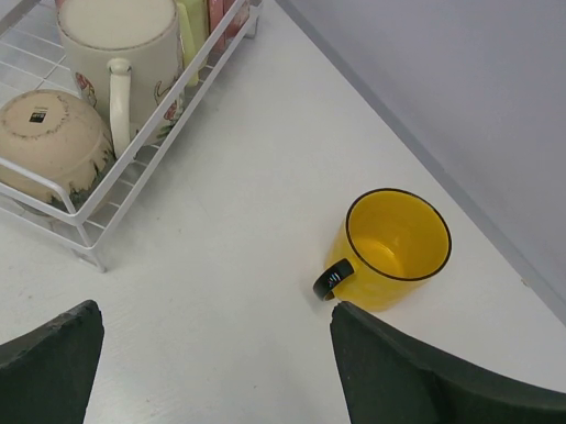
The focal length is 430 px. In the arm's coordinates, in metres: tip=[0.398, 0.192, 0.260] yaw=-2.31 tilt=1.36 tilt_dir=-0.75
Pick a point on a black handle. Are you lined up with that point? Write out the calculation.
Black handle: pixel (341, 270)
Spot straight below the gripper: (206, 410)
Gap right in the picture ~ 0.107 m
Gap up in the picture ~ 0.099 m
Picture right, in the arm's axes = (cos(yaw), sin(yaw)) = (cos(-2.31), sin(-2.31)) = (-0.674, -0.739)
Picture up, in the arm's axes = (-sin(yaw), cos(yaw)) = (0.739, -0.674)
Move = gap right * picture right + gap up * picture up = 0.107 * (-0.674, -0.739) + 0.099 * (0.739, -0.674) = (0.001, -0.146) m
New position = tip + move = (0.398, 0.192) + (0.001, -0.146) = (0.399, 0.046) m
Distance to move = sqrt(0.001**2 + (-0.146)**2) = 0.146 m
Lined up (within 0.02 m)? 0.146 >= 0.02, so no
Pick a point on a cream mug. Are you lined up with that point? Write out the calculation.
Cream mug: pixel (125, 47)
Spot straight below the gripper: (206, 410)
Gap right in the picture ~ -0.071 m
Gap up in the picture ~ 0.252 m
Picture right, in the arm's axes = (cos(yaw), sin(yaw)) = (cos(-2.31), sin(-2.31)) = (-0.674, -0.739)
Picture up, in the arm's axes = (-sin(yaw), cos(yaw)) = (0.739, -0.674)
Move = gap right * picture right + gap up * picture up = -0.071 * (-0.674, -0.739) + 0.252 * (0.739, -0.674) = (0.234, -0.117) m
New position = tip + move = (0.398, 0.192) + (0.234, -0.117) = (0.632, 0.075) m
Distance to move = sqrt(0.234**2 + (-0.117)**2) = 0.262 m
Lined up (within 0.02 m)? 0.262 >= 0.02, so no
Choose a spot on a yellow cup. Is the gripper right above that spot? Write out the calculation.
Yellow cup: pixel (391, 245)
Spot straight below the gripper: (206, 410)
Gap right in the picture ~ 0.181 m
Gap up in the picture ~ 0.154 m
Picture right, in the arm's axes = (cos(yaw), sin(yaw)) = (cos(-2.31), sin(-2.31)) = (-0.674, -0.739)
Picture up, in the arm's axes = (-sin(yaw), cos(yaw)) = (0.739, -0.674)
Move = gap right * picture right + gap up * picture up = 0.181 * (-0.674, -0.739) + 0.154 * (0.739, -0.674) = (-0.008, -0.238) m
New position = tip + move = (0.398, 0.192) + (-0.008, -0.238) = (0.390, -0.046) m
Distance to move = sqrt((-0.008)**2 + (-0.238)**2) = 0.238 m
Lined up (within 0.02 m)? 0.238 >= 0.02, so no
